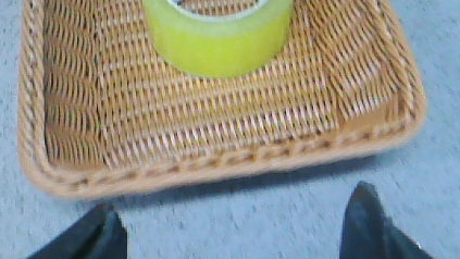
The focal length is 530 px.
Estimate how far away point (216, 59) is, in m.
0.370
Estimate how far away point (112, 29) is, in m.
0.420
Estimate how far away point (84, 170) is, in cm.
32.2
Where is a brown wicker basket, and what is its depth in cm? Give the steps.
Pixel: (113, 122)
Opposite edges: (22, 42), (406, 42)
Size in pixels = 406 - 22 = 384 px
Physical size ≈ 24.6 cm
Distance from the camera = focal length * physical size / size in pixels = 530 * 24.6 / 384 = 34.0 cm
